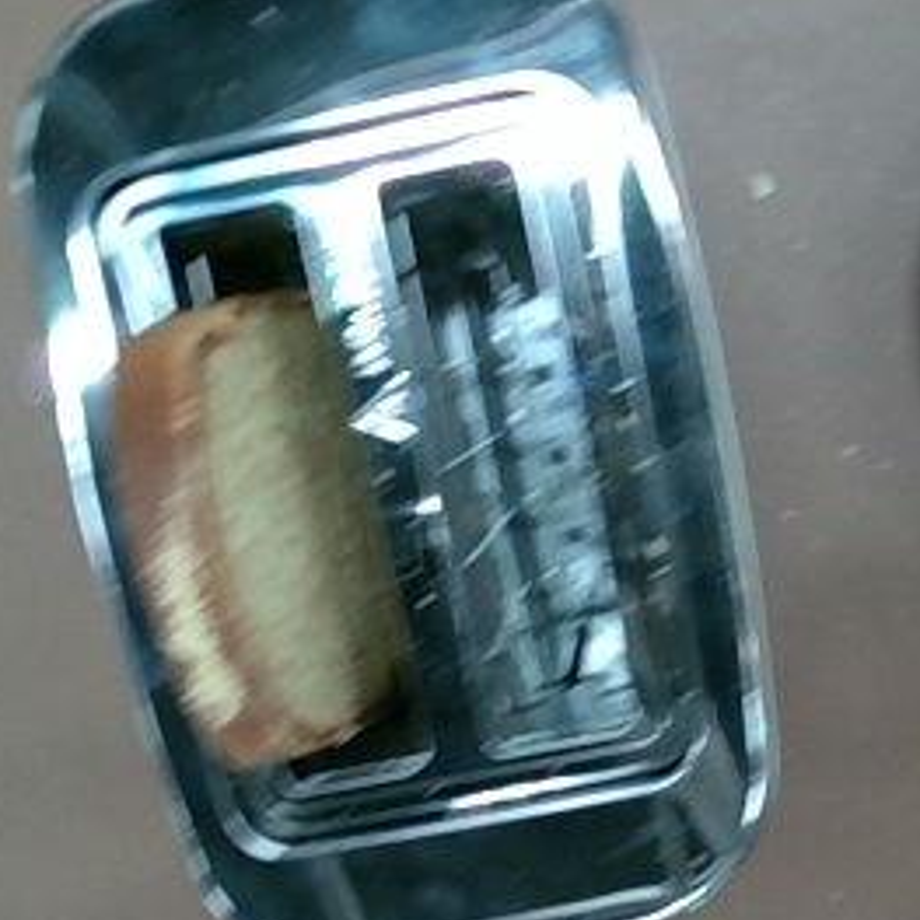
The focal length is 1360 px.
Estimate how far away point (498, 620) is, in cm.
32.9
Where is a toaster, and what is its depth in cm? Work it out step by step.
Position in the image: (400, 449)
Edge pixels: (137, 692), (751, 553)
Size in pixels = √((751 - 137)² + (692 - 553)²) = 630 px
True size ≈ 15.2 cm
Distance from the camera = focal length × true size / size in pixels = 1360 × 15.2 / 630 = 32.8 cm
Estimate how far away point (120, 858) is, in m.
0.529
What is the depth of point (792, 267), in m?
0.488
